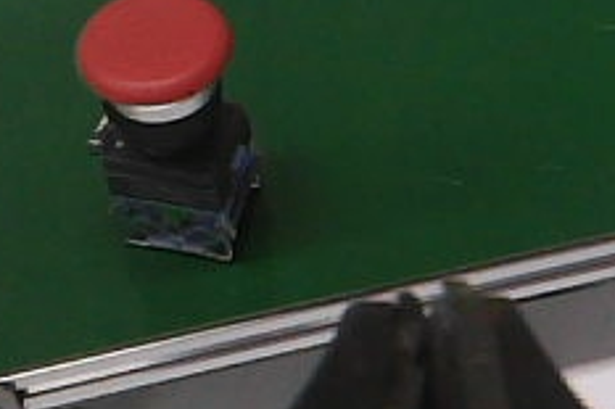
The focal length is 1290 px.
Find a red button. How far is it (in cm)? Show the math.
Position in the image: (157, 40)
Edges: (77, 46), (233, 46)
Size in the image = 233 − 77 = 156 px
Real size ≈ 3.7 cm
Distance from the camera = focal length × real size ÷ size in the image = 1290 × 3.7 ÷ 156 = 30.6 cm
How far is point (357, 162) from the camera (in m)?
0.39
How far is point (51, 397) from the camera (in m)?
0.35
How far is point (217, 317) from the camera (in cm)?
35.2
